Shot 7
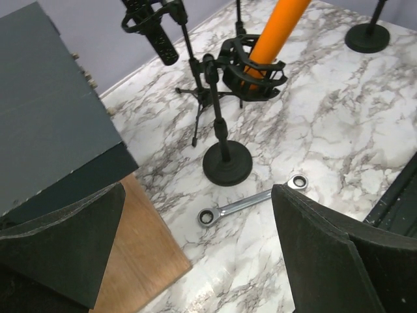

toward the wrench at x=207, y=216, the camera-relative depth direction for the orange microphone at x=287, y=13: farther
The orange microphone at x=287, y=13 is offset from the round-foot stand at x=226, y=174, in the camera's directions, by 56 mm right, 202 mm up and 245 mm back.
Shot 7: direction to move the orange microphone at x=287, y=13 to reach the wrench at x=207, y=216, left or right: left
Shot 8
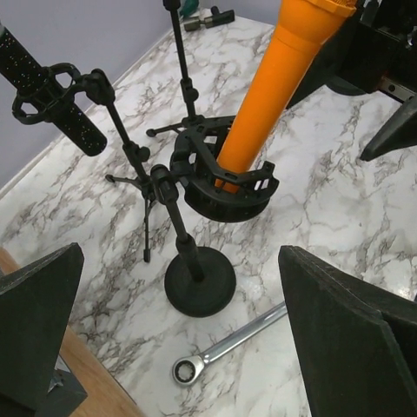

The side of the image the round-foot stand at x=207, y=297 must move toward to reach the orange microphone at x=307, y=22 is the right.
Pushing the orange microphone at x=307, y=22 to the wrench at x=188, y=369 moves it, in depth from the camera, farther
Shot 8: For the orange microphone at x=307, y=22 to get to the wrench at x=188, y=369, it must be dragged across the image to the left.
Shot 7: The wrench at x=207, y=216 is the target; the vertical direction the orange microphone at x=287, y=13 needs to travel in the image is down.
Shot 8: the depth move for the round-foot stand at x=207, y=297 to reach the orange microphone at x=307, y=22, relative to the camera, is closer
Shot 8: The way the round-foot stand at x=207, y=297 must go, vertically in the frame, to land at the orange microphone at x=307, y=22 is up.
